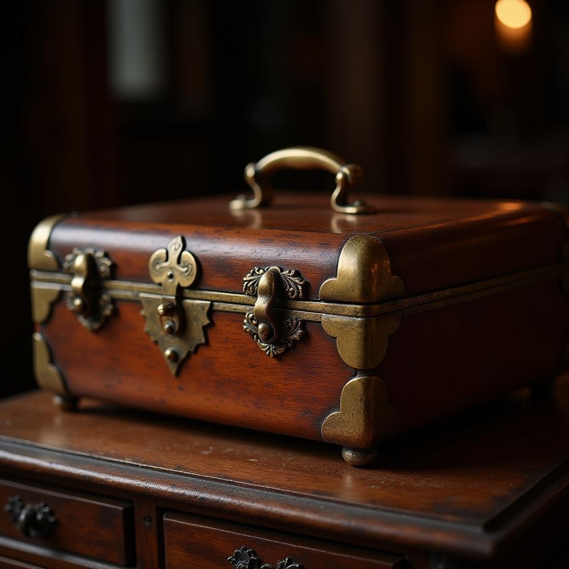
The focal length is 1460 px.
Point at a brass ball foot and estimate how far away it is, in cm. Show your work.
Location: (359, 455)
Edges: (342, 455), (377, 455)
Size in pixels = 377 − 342 = 35 px
Physical size ≈ 2.3 cm
Depth = focal length × physical size / size in pixels = 1460 × 2.3 / 35 = 95.9 cm
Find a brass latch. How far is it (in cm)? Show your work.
Location: (173, 308)
Edges: (171, 239), (176, 373)
Size in pixels = √((176 − 171)² + (373 − 239)²) = 134 px
Physical size ≈ 9.5 cm
Depth = focal length × physical size / size in pixels = 1460 × 9.5 / 134 = 103.5 cm
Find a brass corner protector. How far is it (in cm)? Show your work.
Location: (362, 274)
Edges: (320, 297), (388, 259)
Size in pixels = √((388 − 320)² + (297 − 259)²) = 78 px
Physical size ≈ 5.0 cm
Depth = focal length × physical size / size in pixels = 1460 × 5.0 / 78 = 93.6 cm
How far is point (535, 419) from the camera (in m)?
1.071
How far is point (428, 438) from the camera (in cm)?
102.6
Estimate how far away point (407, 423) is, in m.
0.975
